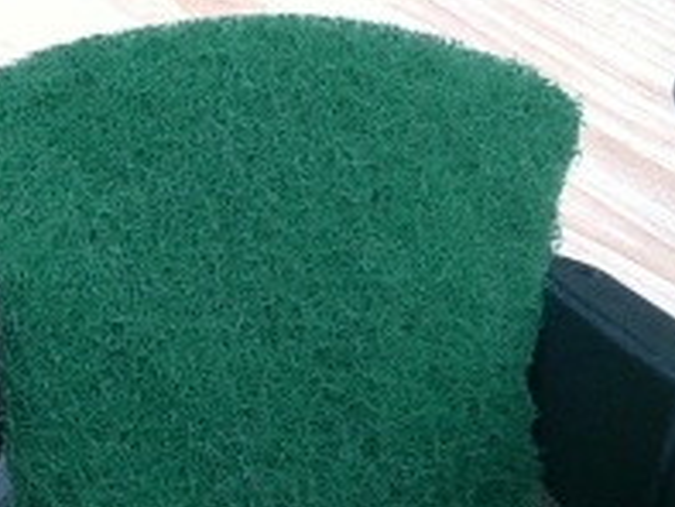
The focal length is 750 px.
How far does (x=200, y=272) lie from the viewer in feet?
0.24

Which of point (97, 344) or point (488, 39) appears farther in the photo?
point (488, 39)

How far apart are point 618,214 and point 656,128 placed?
4.8cm

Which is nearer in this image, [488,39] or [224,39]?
[224,39]

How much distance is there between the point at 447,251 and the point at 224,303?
0.077ft

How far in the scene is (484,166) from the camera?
0.08m

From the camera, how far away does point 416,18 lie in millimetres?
313

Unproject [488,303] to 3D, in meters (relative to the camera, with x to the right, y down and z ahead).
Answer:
(0.015, 0.005, 0.081)

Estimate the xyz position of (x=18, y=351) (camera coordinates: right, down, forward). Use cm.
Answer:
(-3.4, 1.0, 7.4)

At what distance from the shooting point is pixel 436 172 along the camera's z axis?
8.1cm

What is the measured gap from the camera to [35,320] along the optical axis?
73 mm

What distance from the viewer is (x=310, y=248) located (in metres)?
0.08

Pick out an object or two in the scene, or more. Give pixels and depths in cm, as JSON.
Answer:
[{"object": "green scouring sponge", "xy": [275, 357], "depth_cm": 7.5}]

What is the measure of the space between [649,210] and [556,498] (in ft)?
0.73

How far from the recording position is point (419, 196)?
80 mm

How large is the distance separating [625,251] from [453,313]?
0.21 meters

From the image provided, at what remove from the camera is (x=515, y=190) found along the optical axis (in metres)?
0.08
